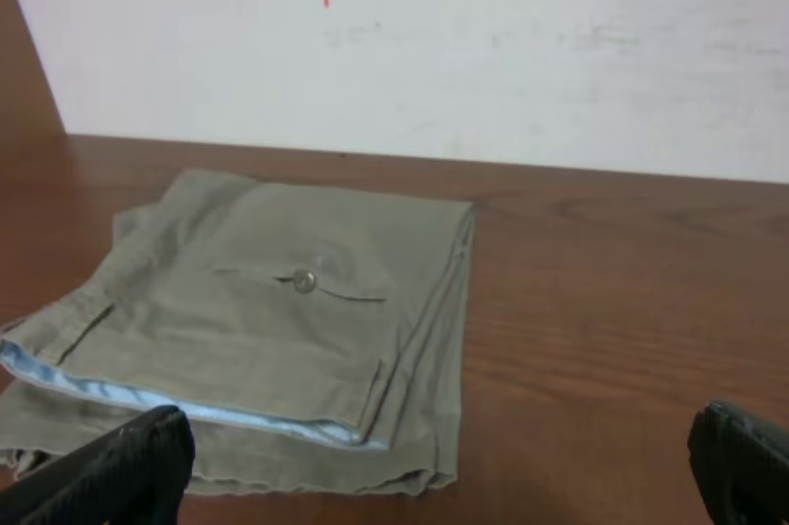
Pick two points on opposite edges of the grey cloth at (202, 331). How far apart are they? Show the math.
Actual size ≈ 25.2 cm
Edges: (32, 316), (460, 355)
Apparent size = √((460 - 32)² + (355 - 316)²) = 430 px
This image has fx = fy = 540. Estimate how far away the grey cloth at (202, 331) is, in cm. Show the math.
Distance = focal length · actual size / apparent size = 540 · 25.2 / 430 = 31.6 cm
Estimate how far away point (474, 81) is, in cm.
55.8
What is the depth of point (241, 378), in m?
0.292
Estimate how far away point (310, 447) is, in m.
0.271
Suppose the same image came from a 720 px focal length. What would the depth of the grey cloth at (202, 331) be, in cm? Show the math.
Distance = focal length · actual size / apparent size = 720 · 25.2 / 430 = 42.2 cm
